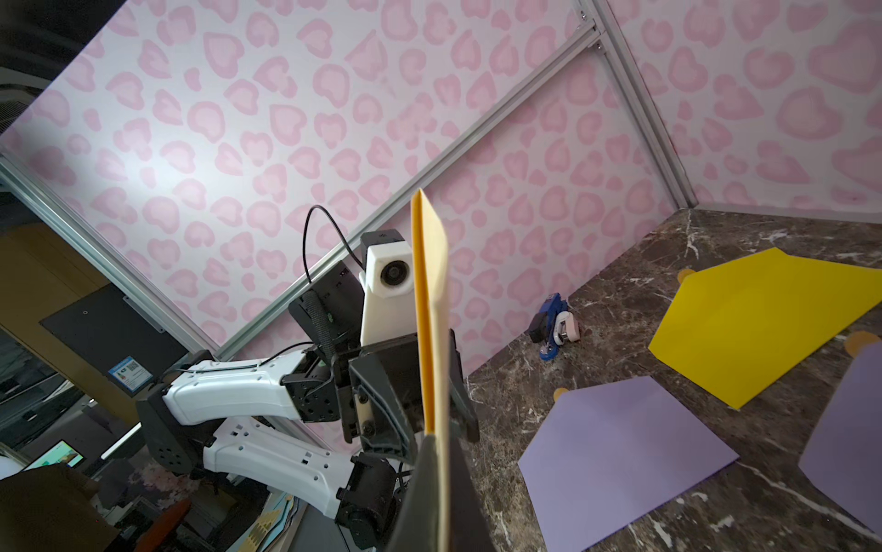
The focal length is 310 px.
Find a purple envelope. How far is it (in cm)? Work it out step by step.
Location: (620, 449)
Edges: (530, 497), (685, 407)
Apparent size = sqrt((685 - 530)^2 + (497 - 407)^2) = 179 px
Actual size ≈ 21.9 cm
Distance from the camera = focal length * actual size / apparent size = 310 * 21.9 / 179 = 37.9 cm
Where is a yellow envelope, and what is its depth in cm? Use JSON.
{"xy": [754, 311], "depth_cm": 39.7}
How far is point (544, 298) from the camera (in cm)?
73.9
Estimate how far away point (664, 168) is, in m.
0.647
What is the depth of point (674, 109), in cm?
57.5
